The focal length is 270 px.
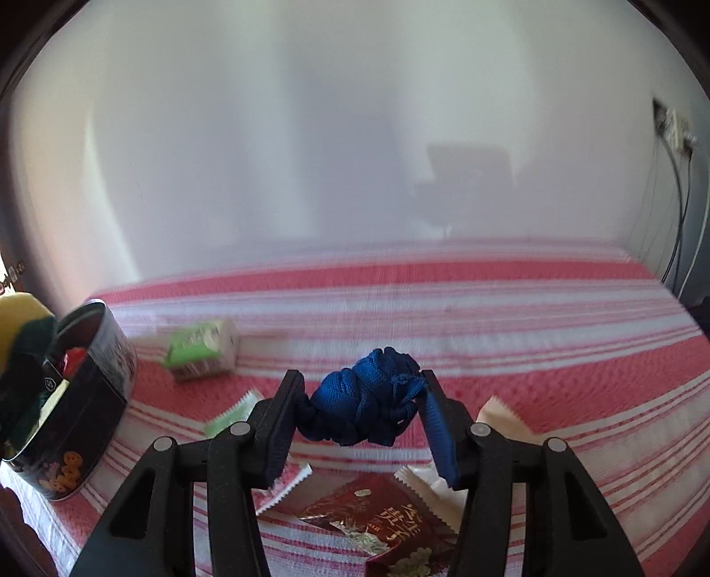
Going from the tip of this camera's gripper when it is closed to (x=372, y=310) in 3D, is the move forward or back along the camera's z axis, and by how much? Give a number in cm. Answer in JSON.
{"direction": "forward", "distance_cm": 14.5}

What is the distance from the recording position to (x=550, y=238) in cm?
34.7

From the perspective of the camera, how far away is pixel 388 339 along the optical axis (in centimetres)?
24.5

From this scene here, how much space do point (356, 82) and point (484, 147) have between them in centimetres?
18.5

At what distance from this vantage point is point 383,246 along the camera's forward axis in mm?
368

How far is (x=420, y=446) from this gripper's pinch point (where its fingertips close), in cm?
8.3

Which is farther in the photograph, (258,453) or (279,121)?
(279,121)

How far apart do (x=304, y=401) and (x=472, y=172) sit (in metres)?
0.345

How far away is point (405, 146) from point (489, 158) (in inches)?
4.52

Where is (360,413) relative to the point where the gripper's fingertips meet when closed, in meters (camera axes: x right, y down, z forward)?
(0.000, 0.004, -0.033)

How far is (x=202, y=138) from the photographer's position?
0.297m

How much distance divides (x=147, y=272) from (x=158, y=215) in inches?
5.01

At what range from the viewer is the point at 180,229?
374mm

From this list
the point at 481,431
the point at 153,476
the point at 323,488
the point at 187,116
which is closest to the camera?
the point at 153,476

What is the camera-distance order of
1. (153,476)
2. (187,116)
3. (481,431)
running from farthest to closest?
(187,116), (481,431), (153,476)

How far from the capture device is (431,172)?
0.317 m

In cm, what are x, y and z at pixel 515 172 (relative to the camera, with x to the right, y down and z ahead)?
(22.0, -18.3, 30.1)

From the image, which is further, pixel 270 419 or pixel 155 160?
pixel 155 160

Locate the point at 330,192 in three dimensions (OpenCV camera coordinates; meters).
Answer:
(-0.036, -0.149, 0.340)

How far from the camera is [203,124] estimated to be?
28.5 cm

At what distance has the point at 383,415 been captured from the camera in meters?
0.100

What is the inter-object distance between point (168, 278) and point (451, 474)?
1.720 feet

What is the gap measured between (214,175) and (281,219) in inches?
5.07

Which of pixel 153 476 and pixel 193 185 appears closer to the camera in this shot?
pixel 153 476

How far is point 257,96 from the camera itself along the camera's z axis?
0.267 meters

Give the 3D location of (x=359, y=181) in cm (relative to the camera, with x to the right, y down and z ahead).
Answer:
(0.2, -16.0, 33.1)

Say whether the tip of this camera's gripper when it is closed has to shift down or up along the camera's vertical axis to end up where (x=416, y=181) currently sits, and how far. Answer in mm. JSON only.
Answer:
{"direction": "up", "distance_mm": 197}
